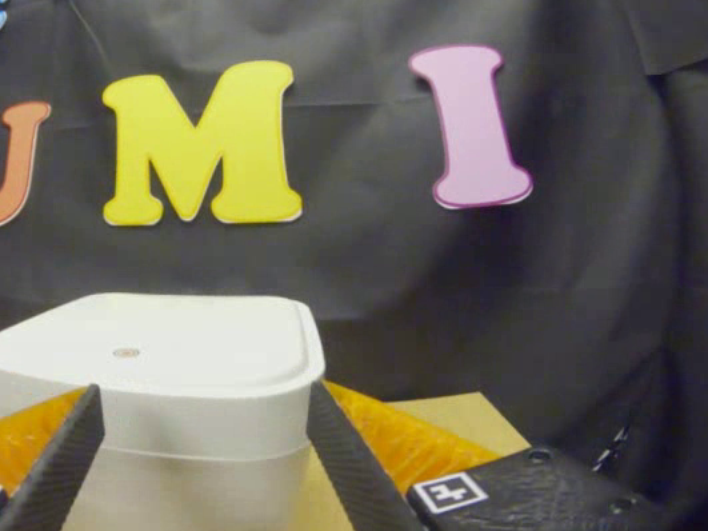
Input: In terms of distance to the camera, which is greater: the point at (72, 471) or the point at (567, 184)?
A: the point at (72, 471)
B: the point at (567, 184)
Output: B
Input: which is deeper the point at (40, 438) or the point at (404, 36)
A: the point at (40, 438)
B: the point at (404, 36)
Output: B
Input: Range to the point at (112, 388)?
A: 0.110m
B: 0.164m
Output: B
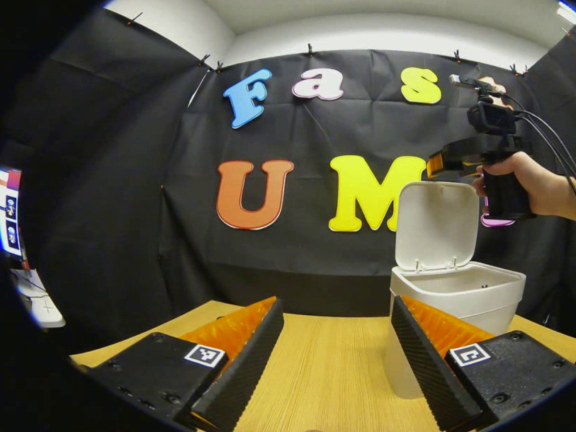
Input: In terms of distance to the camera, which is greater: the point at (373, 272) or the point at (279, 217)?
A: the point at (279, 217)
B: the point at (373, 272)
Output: A
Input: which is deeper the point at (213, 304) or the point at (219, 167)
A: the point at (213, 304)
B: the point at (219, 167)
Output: B
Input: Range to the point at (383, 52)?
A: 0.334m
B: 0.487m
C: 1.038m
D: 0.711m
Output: D
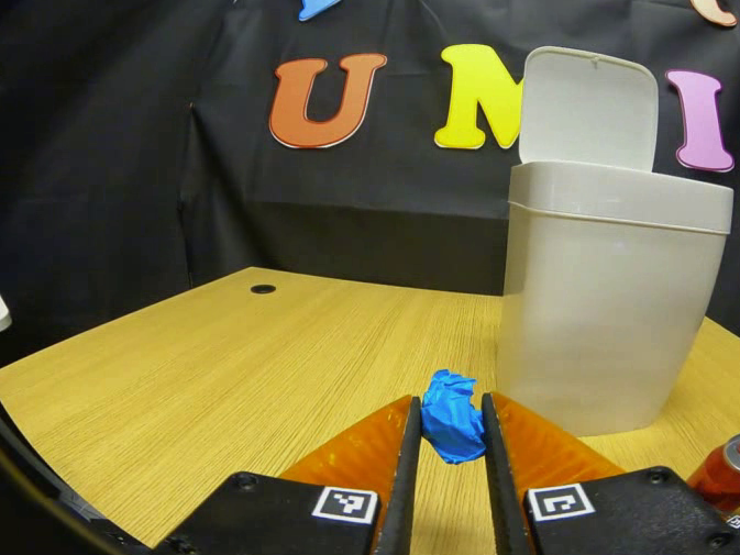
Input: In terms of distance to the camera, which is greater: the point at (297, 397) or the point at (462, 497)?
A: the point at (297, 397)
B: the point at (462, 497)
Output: A
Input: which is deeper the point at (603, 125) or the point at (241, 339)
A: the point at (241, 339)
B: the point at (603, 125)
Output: A
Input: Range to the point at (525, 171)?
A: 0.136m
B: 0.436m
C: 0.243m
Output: C
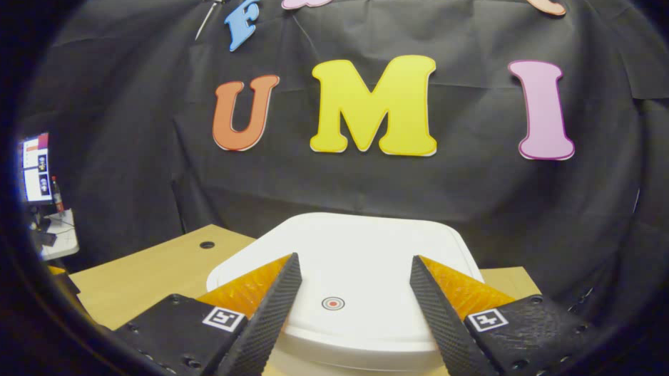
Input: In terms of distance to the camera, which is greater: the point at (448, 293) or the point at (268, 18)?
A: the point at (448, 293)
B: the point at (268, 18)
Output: B
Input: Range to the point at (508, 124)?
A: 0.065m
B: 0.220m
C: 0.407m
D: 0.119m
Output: C
